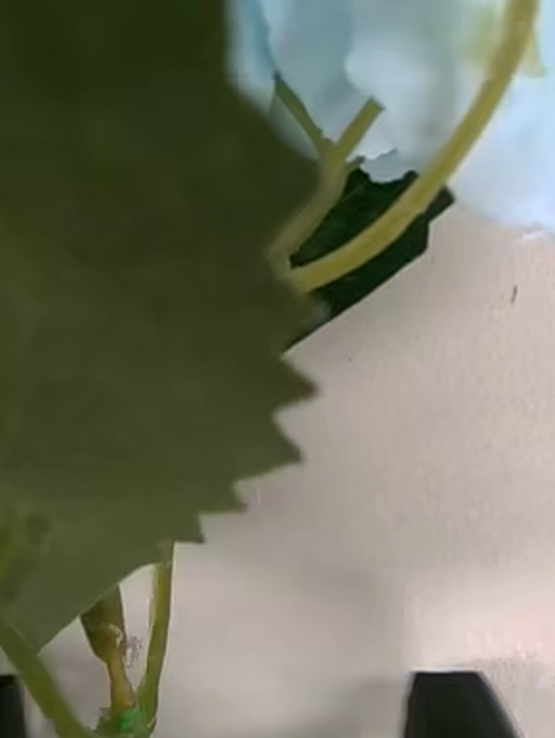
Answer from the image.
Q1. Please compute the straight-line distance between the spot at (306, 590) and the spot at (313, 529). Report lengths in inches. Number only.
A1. 0.4

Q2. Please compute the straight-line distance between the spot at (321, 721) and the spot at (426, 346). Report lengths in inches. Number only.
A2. 2.3

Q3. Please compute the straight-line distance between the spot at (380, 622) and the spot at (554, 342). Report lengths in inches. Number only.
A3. 1.9

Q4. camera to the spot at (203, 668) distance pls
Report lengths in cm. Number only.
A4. 11.6

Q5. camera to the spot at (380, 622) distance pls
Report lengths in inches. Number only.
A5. 4.5

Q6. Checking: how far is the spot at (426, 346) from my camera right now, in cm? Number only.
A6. 11.3

